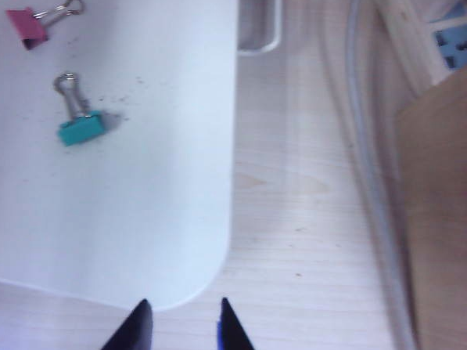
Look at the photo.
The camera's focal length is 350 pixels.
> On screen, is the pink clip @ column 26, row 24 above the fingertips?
Yes
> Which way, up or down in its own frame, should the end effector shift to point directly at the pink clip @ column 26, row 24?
Up
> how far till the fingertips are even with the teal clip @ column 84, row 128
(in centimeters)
13.4 cm
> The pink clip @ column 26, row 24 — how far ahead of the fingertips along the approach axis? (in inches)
7.3 in
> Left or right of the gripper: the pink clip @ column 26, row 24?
Left
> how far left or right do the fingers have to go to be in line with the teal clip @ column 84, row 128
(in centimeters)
7.7 cm left
